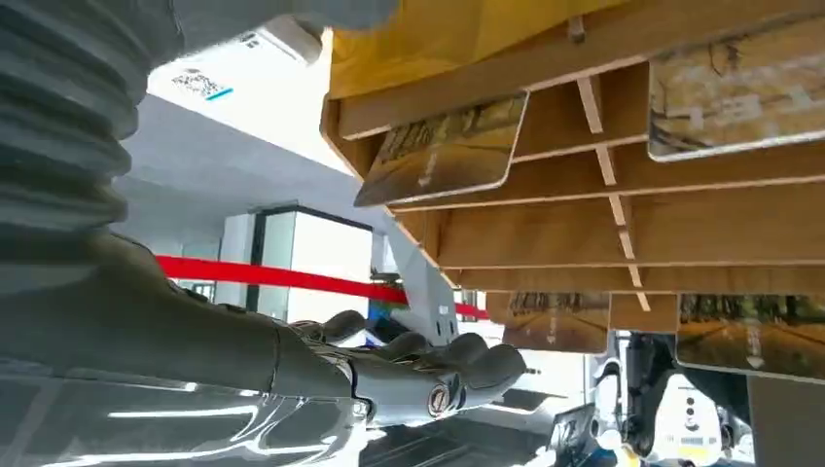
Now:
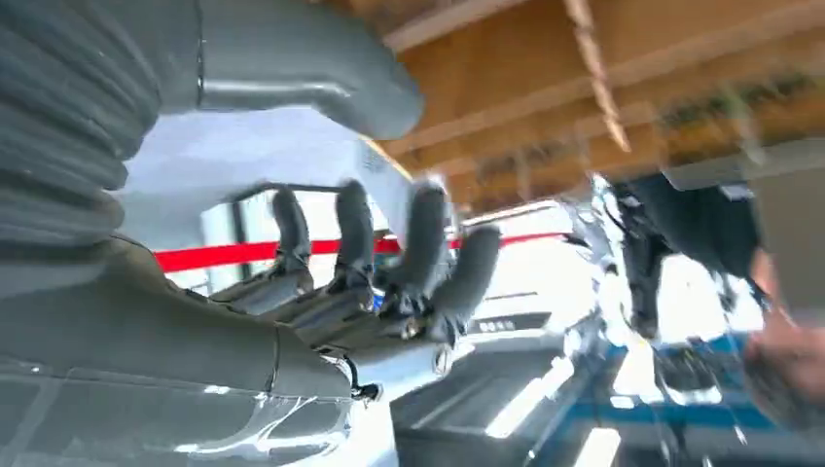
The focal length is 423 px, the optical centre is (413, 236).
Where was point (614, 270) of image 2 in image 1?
[615, 371]
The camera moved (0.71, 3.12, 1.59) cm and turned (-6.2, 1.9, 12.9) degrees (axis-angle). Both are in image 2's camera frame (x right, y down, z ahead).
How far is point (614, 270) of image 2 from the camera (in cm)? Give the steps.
Same point in image 1: (615, 371)
Lens distortion: small
Corrected for the turn = (615, 371) rotated by (6.2, -1.9, -12.9) degrees = (613, 276)
Disparity in y = 276 − 270 = 6 px, too small to triangulate
Estimated depth ≈ 210.5 cm
